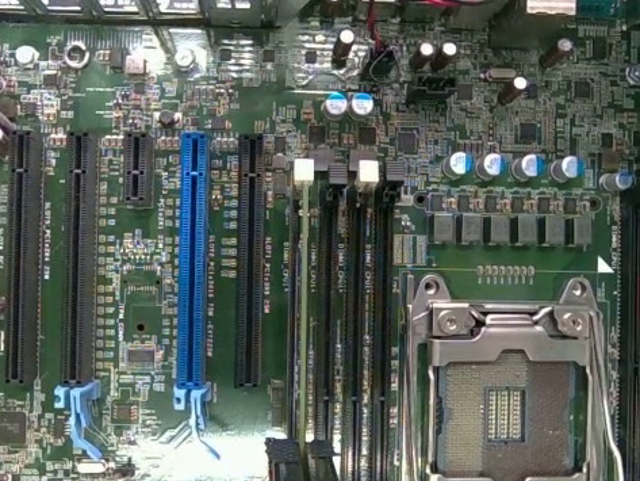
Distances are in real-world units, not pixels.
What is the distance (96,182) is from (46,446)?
0.100 meters

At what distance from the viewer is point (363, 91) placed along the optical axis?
206 mm

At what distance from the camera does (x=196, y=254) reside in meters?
0.192

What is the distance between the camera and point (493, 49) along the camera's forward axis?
0.695 ft

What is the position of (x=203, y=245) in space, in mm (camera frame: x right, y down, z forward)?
(-43, 2, 192)

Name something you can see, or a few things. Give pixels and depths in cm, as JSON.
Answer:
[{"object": "white slot clip", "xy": [305, 171], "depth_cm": 18.3}, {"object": "ram", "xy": [298, 320], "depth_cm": 19.6}, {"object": "CPU socket", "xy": [508, 400], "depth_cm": 20.3}]

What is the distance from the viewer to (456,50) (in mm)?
197

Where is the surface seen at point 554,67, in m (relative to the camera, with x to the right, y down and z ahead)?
(0.090, -0.067, 0.214)

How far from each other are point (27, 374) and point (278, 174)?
4.62 inches

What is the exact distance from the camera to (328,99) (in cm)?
19.6

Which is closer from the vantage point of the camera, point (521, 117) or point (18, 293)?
point (18, 293)

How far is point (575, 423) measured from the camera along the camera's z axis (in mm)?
206

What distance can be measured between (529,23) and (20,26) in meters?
0.184

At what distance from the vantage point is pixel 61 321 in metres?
0.189

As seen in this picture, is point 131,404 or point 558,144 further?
point 558,144

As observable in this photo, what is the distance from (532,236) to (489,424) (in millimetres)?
72

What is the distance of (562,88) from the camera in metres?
0.214
